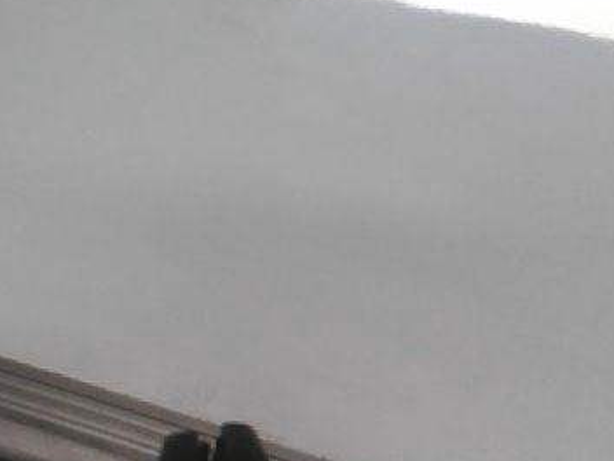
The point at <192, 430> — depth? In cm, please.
Maybe 17.6 centimetres.
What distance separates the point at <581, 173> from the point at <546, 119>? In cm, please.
Roughly 1.3 centimetres in a straight line.
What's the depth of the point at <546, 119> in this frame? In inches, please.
I'd say 7.3 inches.
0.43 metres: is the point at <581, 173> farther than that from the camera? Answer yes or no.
No.
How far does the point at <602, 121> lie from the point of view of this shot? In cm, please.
About 18.5 centimetres.
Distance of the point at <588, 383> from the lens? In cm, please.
Its depth is about 17.8 centimetres.
